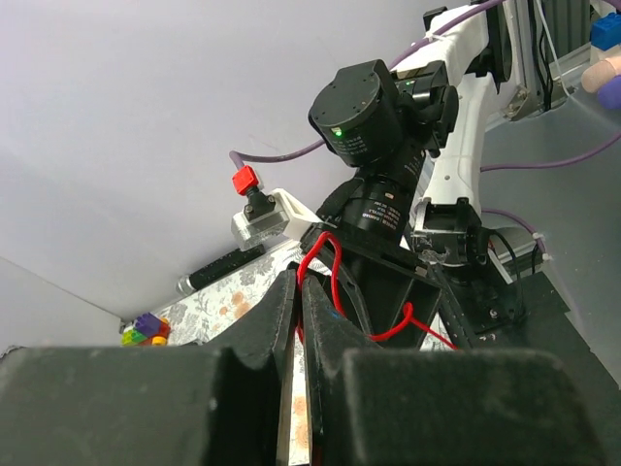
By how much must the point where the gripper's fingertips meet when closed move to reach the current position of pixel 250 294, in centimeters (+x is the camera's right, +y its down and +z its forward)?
(-10.4, 10.0, 62.4)

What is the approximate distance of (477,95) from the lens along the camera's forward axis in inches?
19.32

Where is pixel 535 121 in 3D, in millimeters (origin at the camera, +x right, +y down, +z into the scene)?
(407, -201, 659)

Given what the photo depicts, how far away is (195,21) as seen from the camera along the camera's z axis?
52.9 centimetres

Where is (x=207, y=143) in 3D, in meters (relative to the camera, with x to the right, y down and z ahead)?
(-0.167, -0.163, 0.664)

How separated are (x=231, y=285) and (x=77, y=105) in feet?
1.432

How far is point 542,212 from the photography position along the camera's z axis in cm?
55.8

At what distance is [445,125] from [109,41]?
0.476 metres

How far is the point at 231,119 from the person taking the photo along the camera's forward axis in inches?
25.25

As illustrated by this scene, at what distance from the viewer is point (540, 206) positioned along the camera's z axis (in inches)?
22.21

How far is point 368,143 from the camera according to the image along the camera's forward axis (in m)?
0.286

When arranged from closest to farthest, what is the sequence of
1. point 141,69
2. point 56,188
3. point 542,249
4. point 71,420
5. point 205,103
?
point 71,420 < point 542,249 < point 141,69 < point 205,103 < point 56,188

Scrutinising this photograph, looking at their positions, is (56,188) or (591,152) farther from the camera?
(56,188)

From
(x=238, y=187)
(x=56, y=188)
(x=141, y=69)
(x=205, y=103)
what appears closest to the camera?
(x=238, y=187)

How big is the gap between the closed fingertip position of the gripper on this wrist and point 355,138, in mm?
165

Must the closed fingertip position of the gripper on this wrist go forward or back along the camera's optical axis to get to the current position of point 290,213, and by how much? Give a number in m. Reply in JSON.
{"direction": "forward", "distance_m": 0.145}

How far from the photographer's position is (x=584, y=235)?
50.8cm

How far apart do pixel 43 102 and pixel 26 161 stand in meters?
0.123

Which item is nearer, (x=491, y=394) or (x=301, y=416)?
(x=491, y=394)

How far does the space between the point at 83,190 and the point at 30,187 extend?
0.285ft

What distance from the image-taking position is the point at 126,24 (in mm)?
517

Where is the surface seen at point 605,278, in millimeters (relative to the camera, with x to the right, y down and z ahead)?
(376, 52, 466)

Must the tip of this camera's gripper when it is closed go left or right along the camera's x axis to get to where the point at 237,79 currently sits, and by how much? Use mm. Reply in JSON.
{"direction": "left", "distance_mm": 102}

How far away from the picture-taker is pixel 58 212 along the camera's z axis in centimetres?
71.3

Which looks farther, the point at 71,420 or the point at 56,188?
the point at 56,188

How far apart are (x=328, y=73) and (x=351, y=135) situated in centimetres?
38.3

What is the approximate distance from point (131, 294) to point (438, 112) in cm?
82.5
